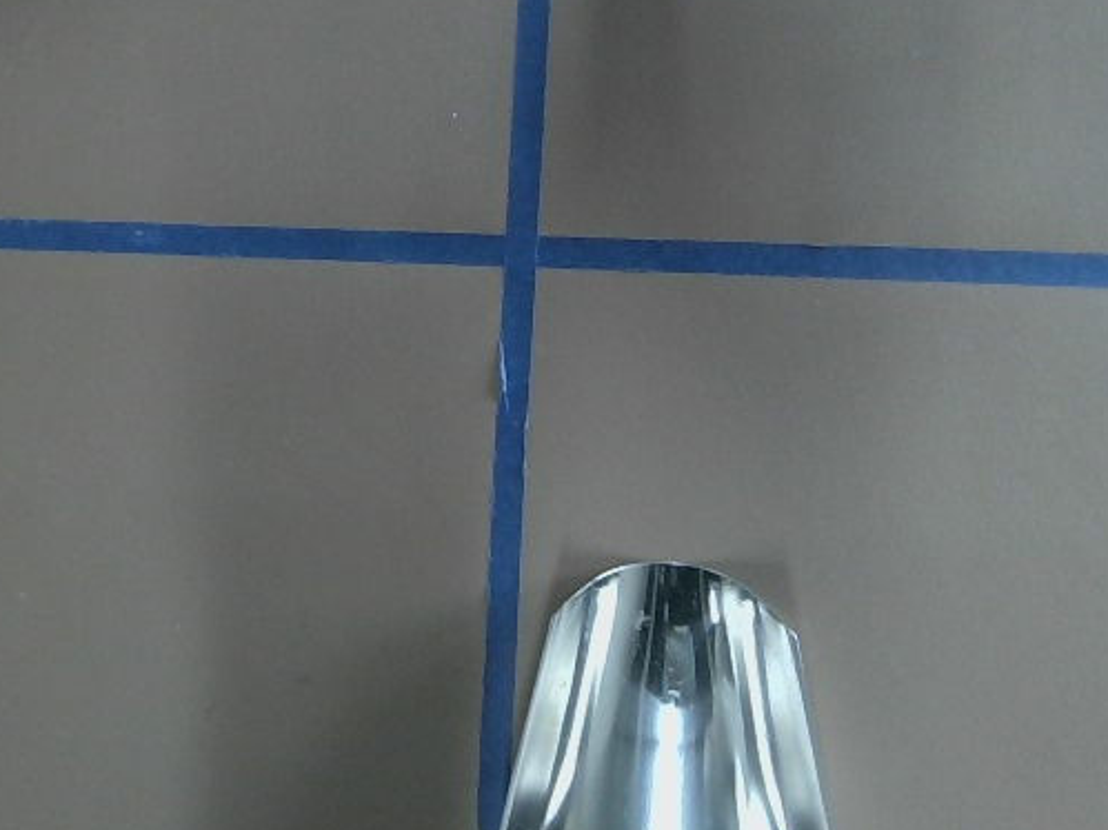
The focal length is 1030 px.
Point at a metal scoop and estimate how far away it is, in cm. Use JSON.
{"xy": [662, 753], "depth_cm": 30.0}
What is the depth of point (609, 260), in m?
0.322
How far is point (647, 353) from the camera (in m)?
0.321
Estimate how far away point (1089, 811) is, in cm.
31.1
